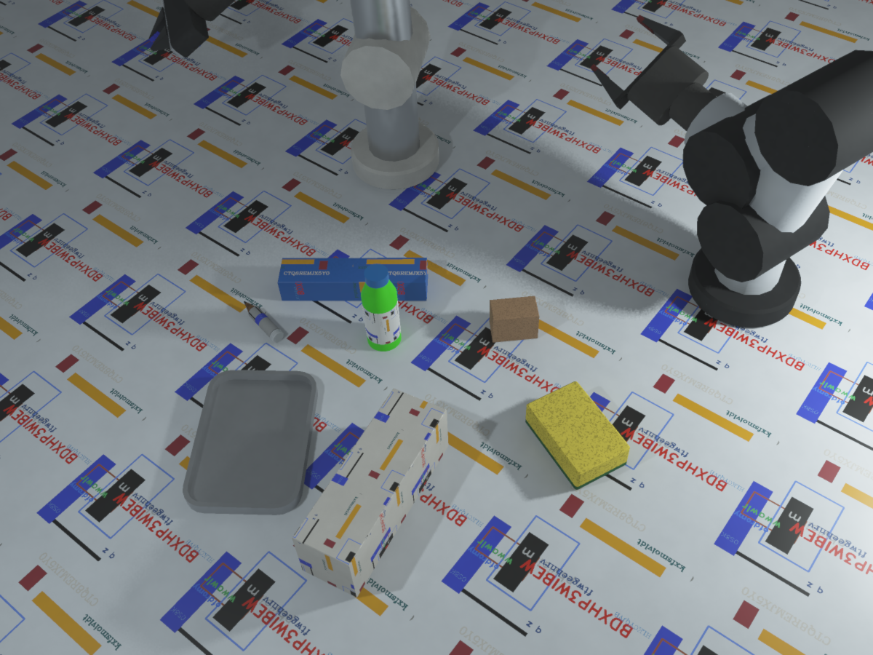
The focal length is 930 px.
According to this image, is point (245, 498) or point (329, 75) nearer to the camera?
point (245, 498)

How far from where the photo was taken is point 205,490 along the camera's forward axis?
1109mm

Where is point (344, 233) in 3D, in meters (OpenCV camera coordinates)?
(-0.136, -0.139, 1.384)

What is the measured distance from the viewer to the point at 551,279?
131.0 centimetres

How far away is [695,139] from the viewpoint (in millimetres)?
1143

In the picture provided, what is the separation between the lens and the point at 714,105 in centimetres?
115.0

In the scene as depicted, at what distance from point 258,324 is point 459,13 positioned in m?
0.814

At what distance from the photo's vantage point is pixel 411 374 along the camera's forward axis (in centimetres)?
121.3

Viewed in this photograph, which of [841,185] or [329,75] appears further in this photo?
[329,75]

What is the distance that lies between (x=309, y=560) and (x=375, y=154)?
2.214 feet

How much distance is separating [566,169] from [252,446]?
66.0cm

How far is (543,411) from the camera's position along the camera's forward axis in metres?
1.123

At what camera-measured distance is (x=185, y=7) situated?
134.9 cm

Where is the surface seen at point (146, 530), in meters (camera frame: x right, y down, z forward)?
(-0.336, 0.235, 1.082)

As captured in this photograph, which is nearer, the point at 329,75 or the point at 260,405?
the point at 260,405

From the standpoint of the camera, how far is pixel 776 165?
1.040m

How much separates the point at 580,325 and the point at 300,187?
0.501 meters

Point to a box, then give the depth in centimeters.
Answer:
(348, 278), 127.3 centimeters
